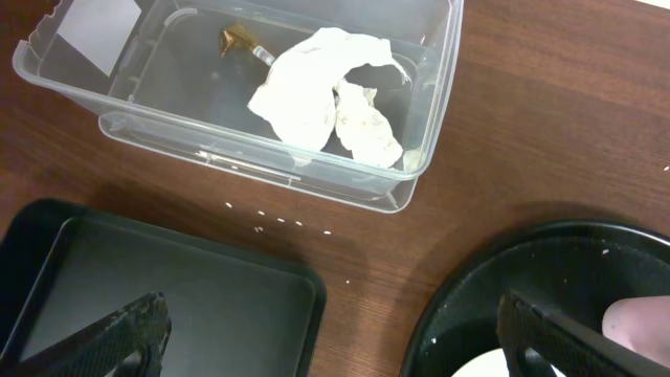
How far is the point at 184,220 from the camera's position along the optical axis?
1.081 ft

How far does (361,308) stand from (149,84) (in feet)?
1.054

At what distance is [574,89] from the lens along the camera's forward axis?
37.7cm

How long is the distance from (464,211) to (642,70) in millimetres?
276

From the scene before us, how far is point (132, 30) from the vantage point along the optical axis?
1.171 ft

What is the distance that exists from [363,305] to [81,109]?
14.00 inches

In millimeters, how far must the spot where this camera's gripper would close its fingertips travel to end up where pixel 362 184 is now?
230

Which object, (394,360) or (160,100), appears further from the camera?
(160,100)

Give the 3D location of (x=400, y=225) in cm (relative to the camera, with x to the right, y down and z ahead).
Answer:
(6.3, 3.5, 33.3)

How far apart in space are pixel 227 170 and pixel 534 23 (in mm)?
392

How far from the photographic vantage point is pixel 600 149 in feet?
1.178

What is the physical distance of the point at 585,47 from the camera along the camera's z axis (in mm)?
392

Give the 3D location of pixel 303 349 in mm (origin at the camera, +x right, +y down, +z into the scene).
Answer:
(-29, 142, 301)

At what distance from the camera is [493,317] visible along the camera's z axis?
1.017ft

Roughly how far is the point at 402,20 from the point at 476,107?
0.399 feet

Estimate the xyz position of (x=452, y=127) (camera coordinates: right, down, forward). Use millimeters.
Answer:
(125, -66, 362)

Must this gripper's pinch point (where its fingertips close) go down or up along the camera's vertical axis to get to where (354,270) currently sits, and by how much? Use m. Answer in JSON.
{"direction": "down", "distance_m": 0.043}

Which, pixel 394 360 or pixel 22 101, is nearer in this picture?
pixel 394 360

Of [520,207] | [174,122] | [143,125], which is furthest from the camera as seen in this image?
[520,207]

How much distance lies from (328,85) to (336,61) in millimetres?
24

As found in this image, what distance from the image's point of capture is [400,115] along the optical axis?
1.184 feet

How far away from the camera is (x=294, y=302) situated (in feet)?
1.022

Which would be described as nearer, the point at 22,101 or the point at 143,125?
the point at 143,125

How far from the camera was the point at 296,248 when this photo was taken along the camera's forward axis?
0.325 m

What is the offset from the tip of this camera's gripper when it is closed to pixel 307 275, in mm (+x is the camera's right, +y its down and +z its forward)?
(-26, 46, 219)

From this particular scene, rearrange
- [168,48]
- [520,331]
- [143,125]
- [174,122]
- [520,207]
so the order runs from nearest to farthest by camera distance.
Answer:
[520,331], [174,122], [143,125], [520,207], [168,48]

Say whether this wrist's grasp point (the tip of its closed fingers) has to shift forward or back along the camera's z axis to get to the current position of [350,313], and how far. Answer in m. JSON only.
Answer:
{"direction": "forward", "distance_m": 0.216}
